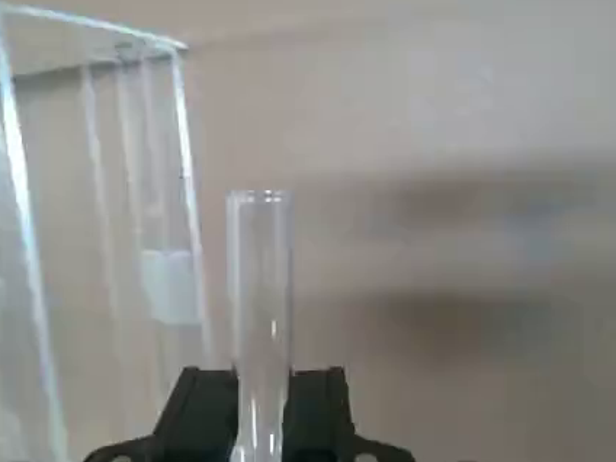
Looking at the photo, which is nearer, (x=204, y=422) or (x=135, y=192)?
(x=204, y=422)

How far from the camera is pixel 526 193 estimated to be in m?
0.29

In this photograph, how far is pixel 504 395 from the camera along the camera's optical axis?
1.020 ft

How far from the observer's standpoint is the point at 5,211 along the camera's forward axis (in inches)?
15.03

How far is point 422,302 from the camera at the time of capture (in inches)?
12.44

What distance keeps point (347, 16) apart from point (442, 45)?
53 millimetres

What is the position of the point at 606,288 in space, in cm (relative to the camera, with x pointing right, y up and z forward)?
(15.2, -2.9, 28.8)

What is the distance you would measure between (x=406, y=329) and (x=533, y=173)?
109 mm

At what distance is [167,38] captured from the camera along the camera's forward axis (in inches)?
13.07

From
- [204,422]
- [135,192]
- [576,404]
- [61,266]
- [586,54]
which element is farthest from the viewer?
[61,266]

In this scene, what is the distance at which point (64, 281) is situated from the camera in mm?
379

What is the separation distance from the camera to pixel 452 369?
12.48 inches

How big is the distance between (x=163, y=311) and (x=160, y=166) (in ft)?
0.31

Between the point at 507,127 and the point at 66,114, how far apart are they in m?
0.27

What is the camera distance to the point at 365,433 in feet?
1.11

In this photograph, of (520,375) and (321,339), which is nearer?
(520,375)

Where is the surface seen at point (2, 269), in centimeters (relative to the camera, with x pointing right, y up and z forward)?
(-21.5, -2.7, 39.0)

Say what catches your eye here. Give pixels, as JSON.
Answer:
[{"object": "thermometer", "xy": [260, 345]}]
